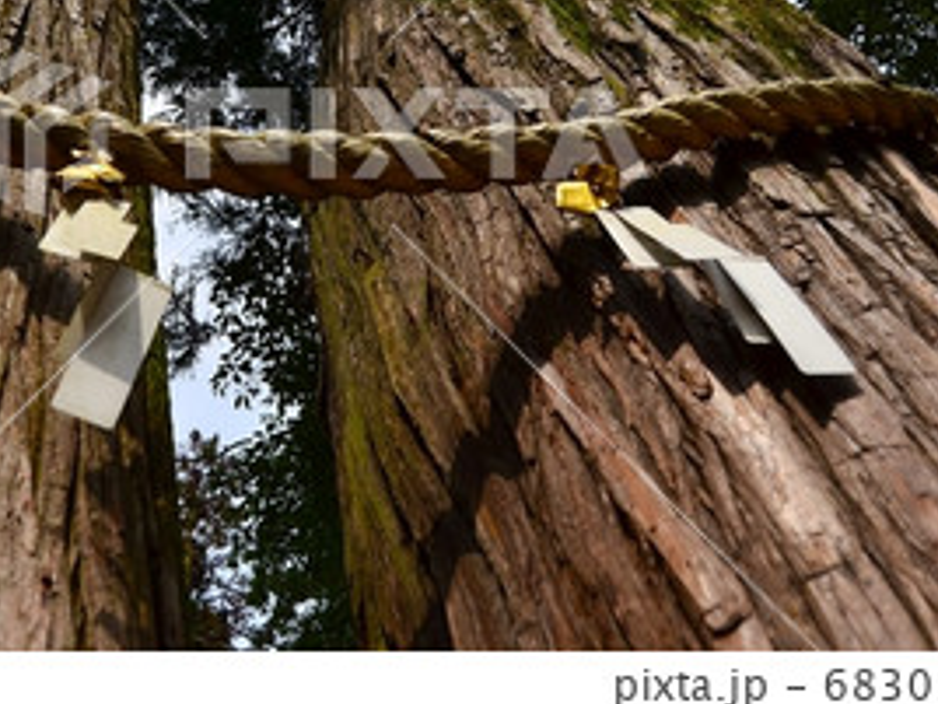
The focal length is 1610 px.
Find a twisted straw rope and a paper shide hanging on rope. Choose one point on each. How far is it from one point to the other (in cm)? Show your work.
Twisted straw rope: at (239, 148), depth ≈ 238.9 cm
Paper shide hanging on rope: at (722, 271), depth ≈ 228.6 cm
Gap across the image ≈ 71.3 cm
Depth gap = 238.9 - 228.6 = 10.3 cm
Distance = √(gap across the image² + depth gap²) = √(71.3² + 10.3²) = 72.0 cm
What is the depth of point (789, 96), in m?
2.534
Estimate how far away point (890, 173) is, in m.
2.550
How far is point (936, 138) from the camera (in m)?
2.652
